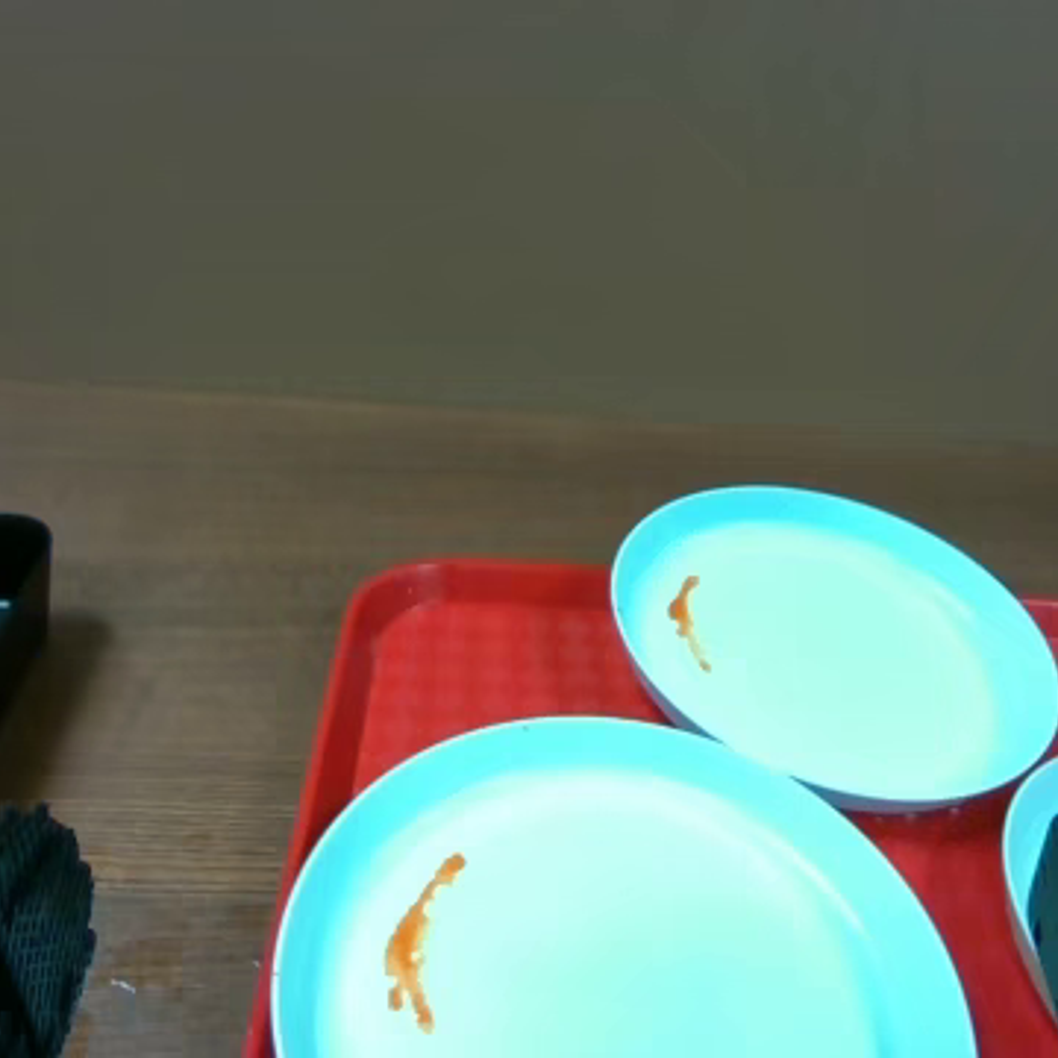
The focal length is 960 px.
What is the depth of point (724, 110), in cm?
54.9
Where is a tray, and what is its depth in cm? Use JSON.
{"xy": [477, 648], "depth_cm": 40.0}
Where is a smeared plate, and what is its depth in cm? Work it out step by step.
Location: (671, 915)
Opposite edges: (295, 887), (906, 887)
Span in pixels = 906 - 295 = 611 px
Physical span: about 18.1 cm
Depth = focal length * physical span / span in pixels = 960 * 18.1 / 611 = 28.4 cm
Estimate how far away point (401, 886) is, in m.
0.287
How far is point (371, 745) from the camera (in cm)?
34.4
